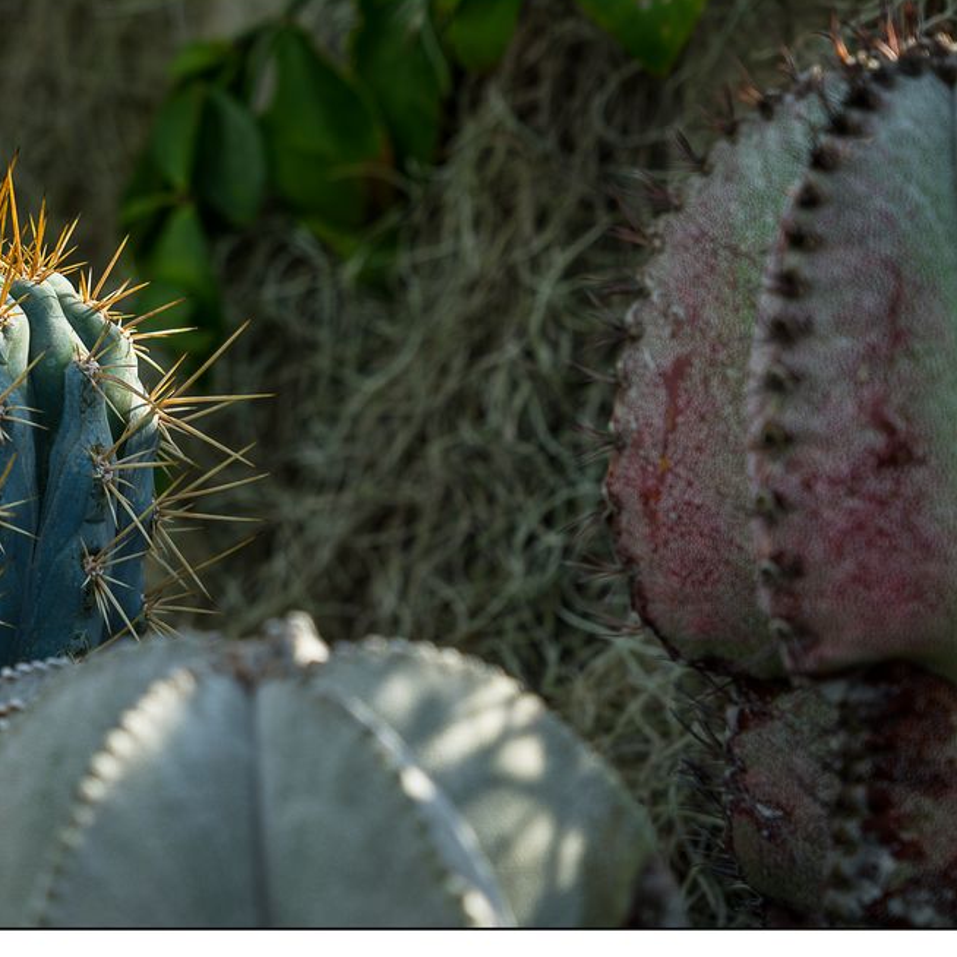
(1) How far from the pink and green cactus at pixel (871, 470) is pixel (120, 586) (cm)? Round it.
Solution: 22
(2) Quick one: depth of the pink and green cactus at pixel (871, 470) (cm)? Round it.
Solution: 51
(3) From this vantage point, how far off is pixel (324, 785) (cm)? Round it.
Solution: 43
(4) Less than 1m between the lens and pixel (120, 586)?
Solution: Yes
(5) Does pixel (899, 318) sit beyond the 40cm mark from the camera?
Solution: Yes
